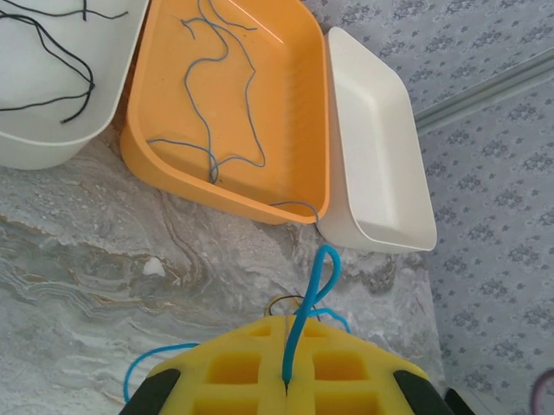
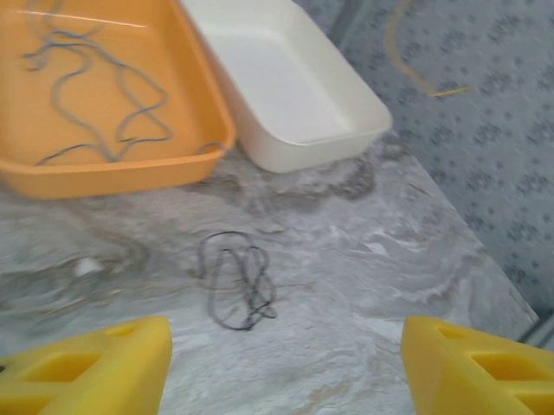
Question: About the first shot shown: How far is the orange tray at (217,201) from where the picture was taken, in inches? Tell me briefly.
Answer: It's 13.3 inches away.

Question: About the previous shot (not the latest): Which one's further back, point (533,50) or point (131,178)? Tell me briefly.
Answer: Point (533,50) is more distant.

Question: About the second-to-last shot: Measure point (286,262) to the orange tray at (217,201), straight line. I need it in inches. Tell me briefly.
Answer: About 5.8 inches, straight-line.

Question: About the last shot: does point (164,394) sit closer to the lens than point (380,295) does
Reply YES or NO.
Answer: YES

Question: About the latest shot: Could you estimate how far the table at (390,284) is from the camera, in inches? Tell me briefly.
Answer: It's roughly 18.1 inches from the lens.

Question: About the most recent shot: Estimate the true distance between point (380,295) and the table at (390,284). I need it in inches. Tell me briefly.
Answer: It comes to 1.1 inches.

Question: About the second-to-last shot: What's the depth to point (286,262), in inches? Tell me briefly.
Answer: Roughly 17.4 inches from the viewpoint.

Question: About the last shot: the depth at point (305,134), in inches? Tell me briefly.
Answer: Looks like 22.2 inches.

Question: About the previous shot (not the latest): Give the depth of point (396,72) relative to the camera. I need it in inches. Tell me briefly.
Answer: Approximately 27.7 inches.

